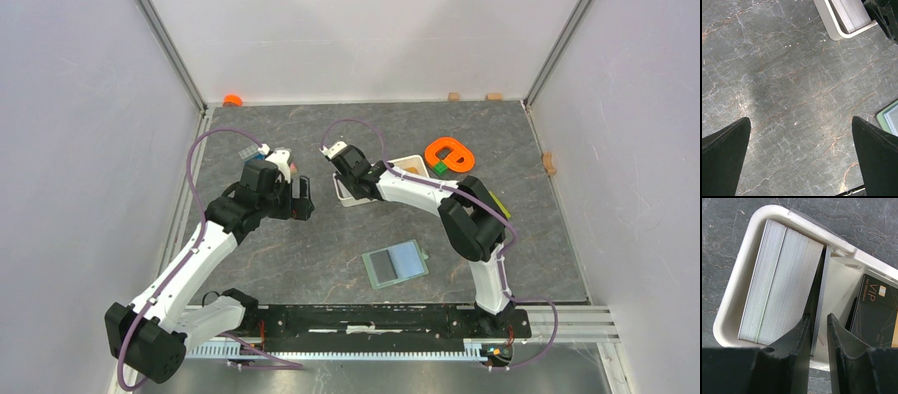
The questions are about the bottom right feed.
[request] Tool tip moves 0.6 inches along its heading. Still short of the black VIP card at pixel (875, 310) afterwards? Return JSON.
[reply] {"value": true}
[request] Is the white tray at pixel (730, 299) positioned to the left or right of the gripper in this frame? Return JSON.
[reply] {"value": "left"}
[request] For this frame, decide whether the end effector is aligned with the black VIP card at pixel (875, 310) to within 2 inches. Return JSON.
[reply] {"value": false}
